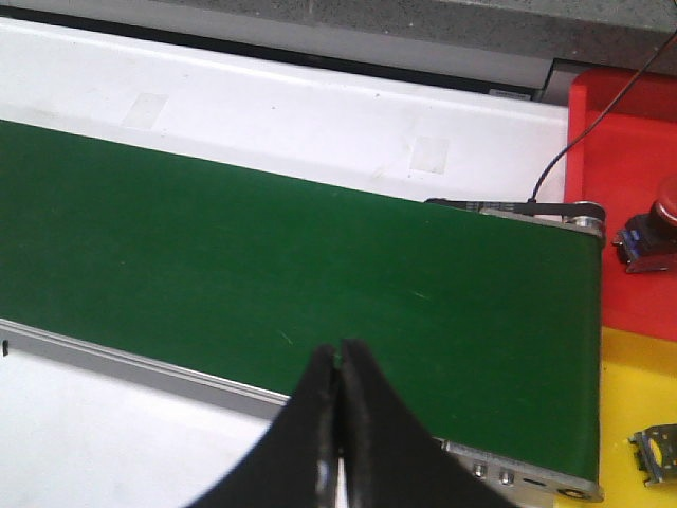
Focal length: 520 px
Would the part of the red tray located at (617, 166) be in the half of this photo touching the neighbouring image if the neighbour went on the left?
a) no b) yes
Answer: a
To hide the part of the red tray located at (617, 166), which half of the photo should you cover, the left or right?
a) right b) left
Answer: a
